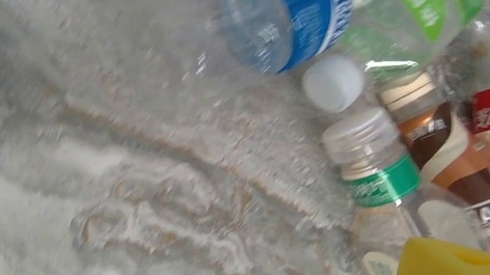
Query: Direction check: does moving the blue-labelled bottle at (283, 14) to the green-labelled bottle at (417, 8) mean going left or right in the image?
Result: Right.
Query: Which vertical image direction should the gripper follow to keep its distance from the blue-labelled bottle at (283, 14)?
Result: Down.
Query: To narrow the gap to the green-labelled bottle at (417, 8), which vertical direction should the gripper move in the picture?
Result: Up.
